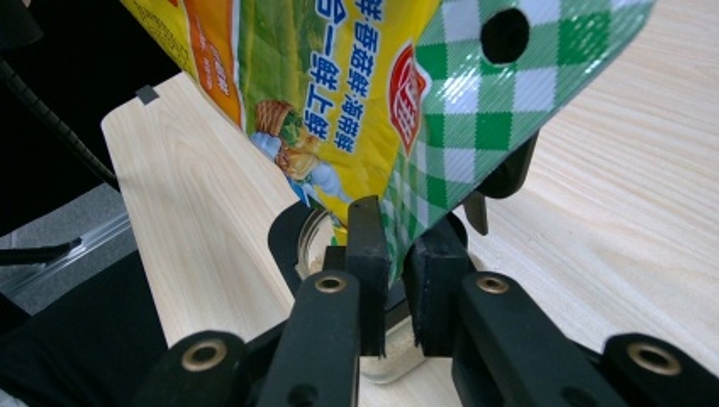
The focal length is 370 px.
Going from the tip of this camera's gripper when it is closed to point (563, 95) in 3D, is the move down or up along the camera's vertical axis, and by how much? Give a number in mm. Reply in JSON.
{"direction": "up", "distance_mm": 22}

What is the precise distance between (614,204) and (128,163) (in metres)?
0.43

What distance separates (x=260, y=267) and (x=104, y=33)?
41.38 inches

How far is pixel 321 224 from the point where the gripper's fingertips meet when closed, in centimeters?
6.5

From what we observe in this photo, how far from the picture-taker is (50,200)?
1.16 meters

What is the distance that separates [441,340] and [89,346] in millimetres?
401

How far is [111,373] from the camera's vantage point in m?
0.34

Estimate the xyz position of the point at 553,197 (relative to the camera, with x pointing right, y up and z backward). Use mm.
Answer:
(128, 4, -240)

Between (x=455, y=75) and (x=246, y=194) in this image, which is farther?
(x=246, y=194)

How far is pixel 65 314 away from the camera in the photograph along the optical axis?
14.92 inches

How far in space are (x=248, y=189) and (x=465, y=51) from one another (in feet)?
0.92

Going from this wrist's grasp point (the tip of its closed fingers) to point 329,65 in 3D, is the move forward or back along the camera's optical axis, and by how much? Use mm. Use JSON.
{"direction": "back", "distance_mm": 21}

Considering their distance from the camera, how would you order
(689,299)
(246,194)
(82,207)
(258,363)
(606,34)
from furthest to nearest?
(82,207) > (246,194) > (689,299) > (258,363) > (606,34)

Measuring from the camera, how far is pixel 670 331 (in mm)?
179

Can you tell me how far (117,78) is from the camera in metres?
1.04

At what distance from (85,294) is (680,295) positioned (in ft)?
1.68

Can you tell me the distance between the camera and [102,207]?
1.36m

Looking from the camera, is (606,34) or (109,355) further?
(109,355)

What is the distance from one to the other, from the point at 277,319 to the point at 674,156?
0.28 meters

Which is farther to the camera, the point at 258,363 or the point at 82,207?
the point at 82,207

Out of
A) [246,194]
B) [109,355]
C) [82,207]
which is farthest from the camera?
[82,207]

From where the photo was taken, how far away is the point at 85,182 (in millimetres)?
1192

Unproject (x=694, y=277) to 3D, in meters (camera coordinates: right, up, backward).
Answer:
(0.176, -0.038, -0.192)

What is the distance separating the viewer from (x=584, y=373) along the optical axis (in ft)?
0.17

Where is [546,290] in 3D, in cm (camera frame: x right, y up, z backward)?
(10.6, -4.8, -20.5)

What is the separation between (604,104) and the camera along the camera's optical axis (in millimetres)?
279

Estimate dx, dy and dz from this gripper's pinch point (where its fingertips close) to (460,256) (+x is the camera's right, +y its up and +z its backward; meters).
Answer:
(0.012, -0.003, 0.035)
